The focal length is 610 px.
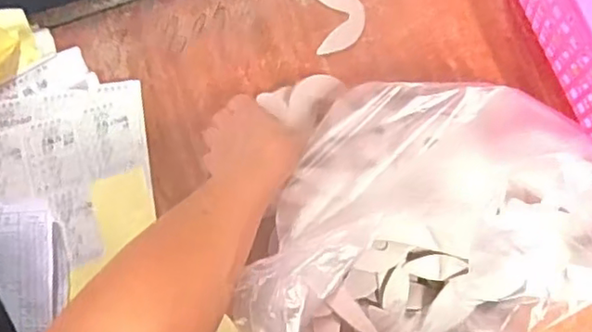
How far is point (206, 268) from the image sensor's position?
34.9 centimetres

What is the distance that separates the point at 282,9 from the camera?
60.1 centimetres

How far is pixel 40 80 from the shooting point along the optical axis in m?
0.582

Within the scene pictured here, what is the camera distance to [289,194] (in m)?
0.495

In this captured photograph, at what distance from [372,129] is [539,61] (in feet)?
0.638

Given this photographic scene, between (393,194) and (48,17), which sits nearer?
(393,194)

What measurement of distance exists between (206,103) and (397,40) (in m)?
0.196

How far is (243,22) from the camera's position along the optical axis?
1.973 feet

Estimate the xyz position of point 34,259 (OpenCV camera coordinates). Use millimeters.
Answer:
(-225, 80, 540)

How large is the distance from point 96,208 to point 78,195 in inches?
1.05

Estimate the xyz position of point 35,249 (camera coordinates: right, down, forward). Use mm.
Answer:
(-223, 71, 538)

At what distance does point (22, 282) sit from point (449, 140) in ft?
1.268

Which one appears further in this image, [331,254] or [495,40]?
[495,40]

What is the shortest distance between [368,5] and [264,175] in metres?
0.242

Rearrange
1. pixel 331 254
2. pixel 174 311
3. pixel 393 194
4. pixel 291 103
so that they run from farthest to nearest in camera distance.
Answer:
1. pixel 291 103
2. pixel 393 194
3. pixel 331 254
4. pixel 174 311

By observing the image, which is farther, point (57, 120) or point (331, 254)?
point (57, 120)

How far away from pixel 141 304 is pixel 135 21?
0.372 m

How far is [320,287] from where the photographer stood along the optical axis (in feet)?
1.150

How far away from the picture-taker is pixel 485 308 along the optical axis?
489 millimetres

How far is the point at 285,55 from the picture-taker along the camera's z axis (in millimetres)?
594

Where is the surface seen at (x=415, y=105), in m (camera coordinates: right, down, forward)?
(0.099, -0.051, 0.501)

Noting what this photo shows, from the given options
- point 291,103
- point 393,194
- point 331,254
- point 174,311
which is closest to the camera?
point 174,311

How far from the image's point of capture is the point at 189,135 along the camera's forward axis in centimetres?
58.5
